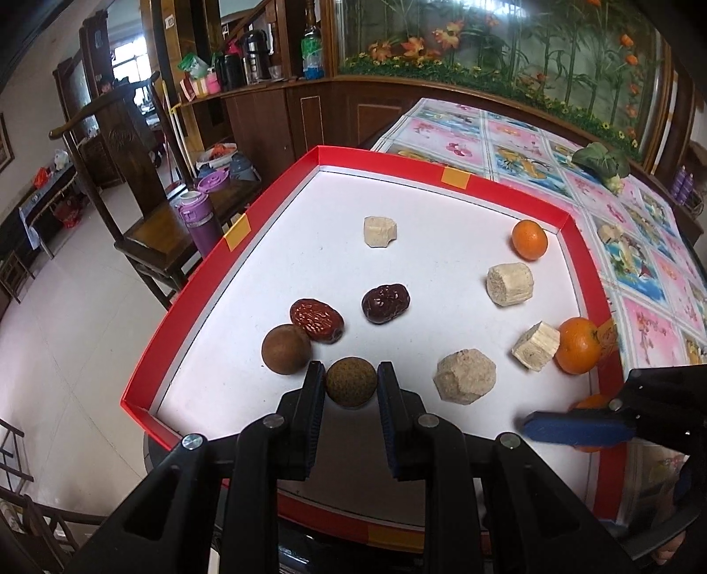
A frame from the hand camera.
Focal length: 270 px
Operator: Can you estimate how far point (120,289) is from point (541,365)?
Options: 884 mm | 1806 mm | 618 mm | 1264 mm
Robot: 1806 mm
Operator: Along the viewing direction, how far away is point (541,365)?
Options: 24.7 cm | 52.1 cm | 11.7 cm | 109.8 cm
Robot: 11.7 cm
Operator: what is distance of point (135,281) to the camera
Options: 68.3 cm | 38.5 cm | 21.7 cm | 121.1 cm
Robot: 121.1 cm
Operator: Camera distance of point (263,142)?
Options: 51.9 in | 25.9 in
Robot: 51.9 in
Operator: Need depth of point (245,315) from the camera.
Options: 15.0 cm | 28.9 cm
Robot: 15.0 cm
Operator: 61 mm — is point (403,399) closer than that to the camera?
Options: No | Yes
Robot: No
